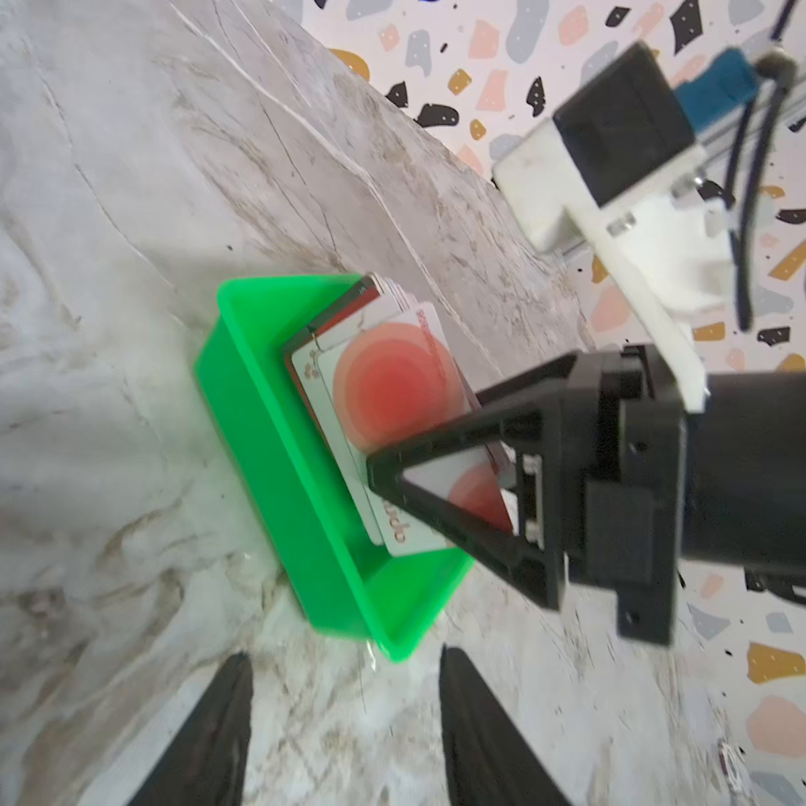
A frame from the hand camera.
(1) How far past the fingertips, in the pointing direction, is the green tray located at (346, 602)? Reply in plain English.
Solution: The fingertips would come level with the green tray located at (346, 602) after a forward move of 1.9 inches.
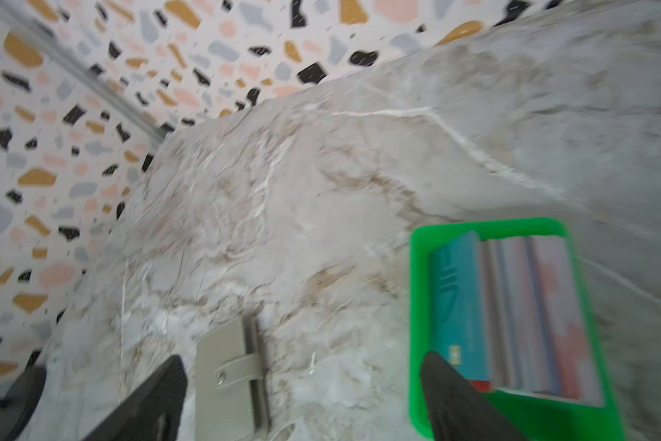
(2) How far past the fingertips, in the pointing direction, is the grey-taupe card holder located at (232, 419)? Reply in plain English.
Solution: The fingertips would come level with the grey-taupe card holder located at (232, 419) after a forward move of 3.6 inches.
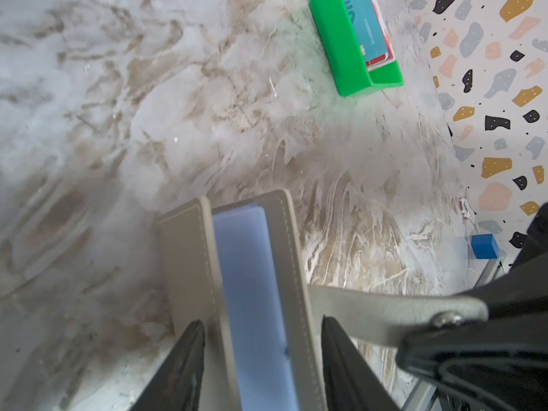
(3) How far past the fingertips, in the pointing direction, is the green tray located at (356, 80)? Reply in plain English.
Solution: The fingertips would come level with the green tray located at (356, 80) after a forward move of 9.6 inches.
